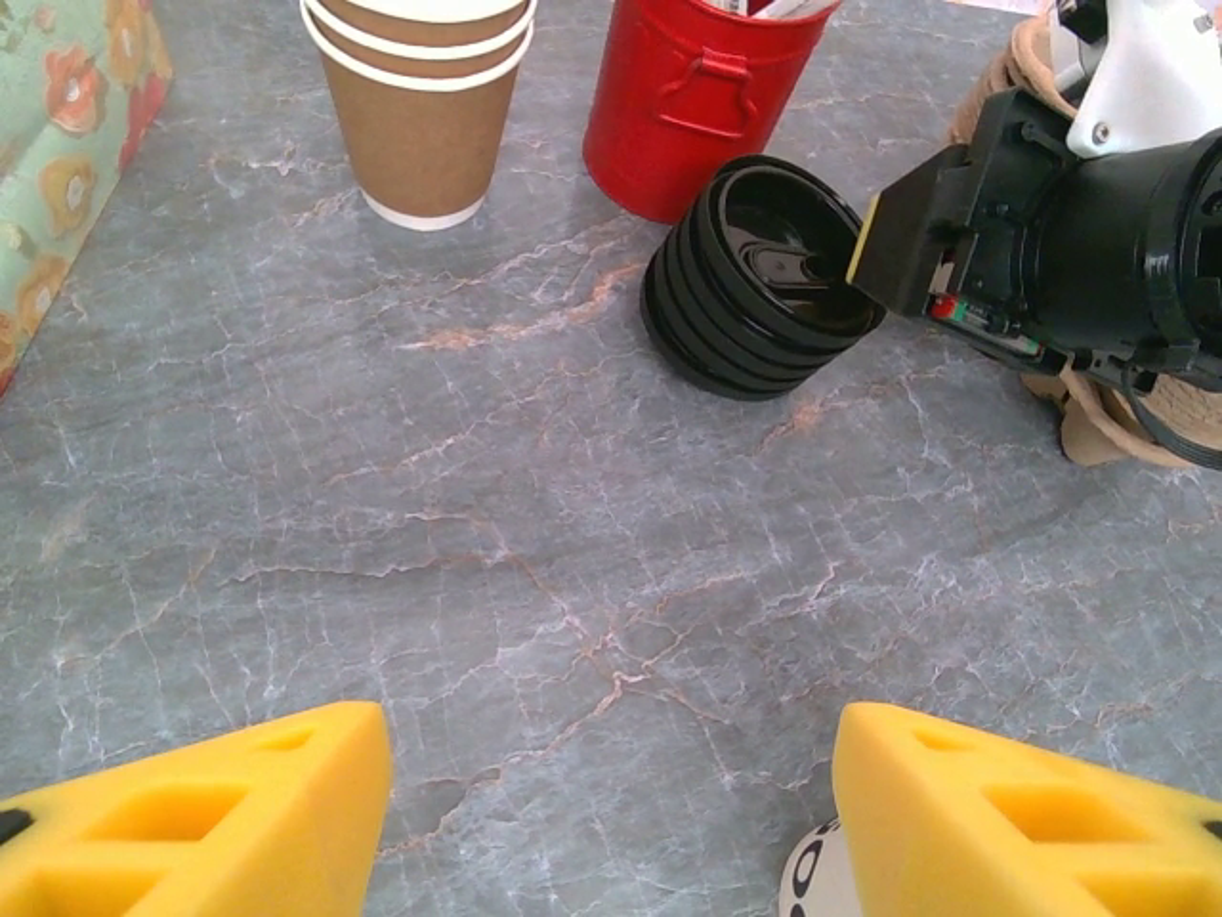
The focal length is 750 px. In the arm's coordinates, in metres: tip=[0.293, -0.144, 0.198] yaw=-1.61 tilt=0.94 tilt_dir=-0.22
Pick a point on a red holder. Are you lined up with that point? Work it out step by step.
Red holder: pixel (697, 81)
Going straight down, the gripper lands at: (489, 799)
Gap right in the picture ~ 0.061 m
Gap up in the picture ~ 0.269 m
Picture right, in the arm's axes = (cos(yaw), sin(yaw)) = (cos(-1.61), sin(-1.61)) = (-0.039, -0.999)
Picture up, in the arm's axes = (-sin(yaw), cos(yaw)) = (0.999, -0.039)
Move = gap right * picture right + gap up * picture up = 0.061 * (-0.039, -0.999) + 0.269 * (0.999, -0.039) = (0.266, -0.071) m
Goal = tip + move = (0.293, -0.144) + (0.266, -0.071) = (0.559, -0.215) m
Length of the move = sqrt(0.266**2 + (-0.071)**2) = 0.275 m
Lined up (within 0.02 m)? 0.275 >= 0.02, so no
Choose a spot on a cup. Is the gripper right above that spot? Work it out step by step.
Cup: pixel (422, 134)
Going straight down, the gripper lands at: (489, 799)
Gap right in the picture ~ -0.047 m
Gap up in the picture ~ 0.236 m
Picture right, in the arm's axes = (cos(yaw), sin(yaw)) = (cos(-1.61), sin(-1.61)) = (-0.039, -0.999)
Picture up, in the arm's axes = (-sin(yaw), cos(yaw)) = (0.999, -0.039)
Move = gap right * picture right + gap up * picture up = -0.047 * (-0.039, -0.999) + 0.236 * (0.999, -0.039) = (0.238, 0.038) m
Goal = tip + move = (0.293, -0.144) + (0.238, 0.038) = (0.531, -0.106) m
Length of the move = sqrt(0.238**2 + 0.038**2) = 0.241 m
Lined up (within 0.02 m)? 0.241 >= 0.02, so no
